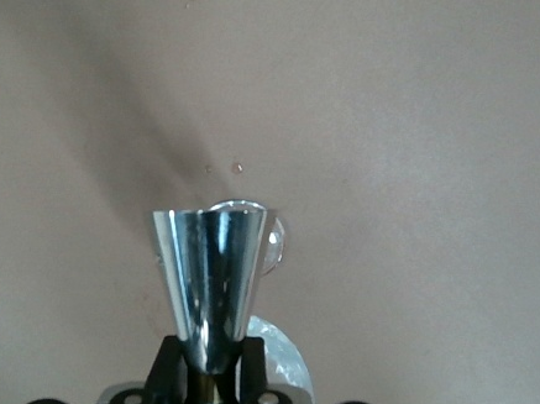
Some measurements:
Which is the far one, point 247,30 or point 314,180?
Point 314,180.

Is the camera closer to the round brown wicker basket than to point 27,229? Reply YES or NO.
No round brown wicker basket in view.

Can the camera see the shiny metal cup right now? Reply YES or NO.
YES.

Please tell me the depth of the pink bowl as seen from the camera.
Not in this picture.

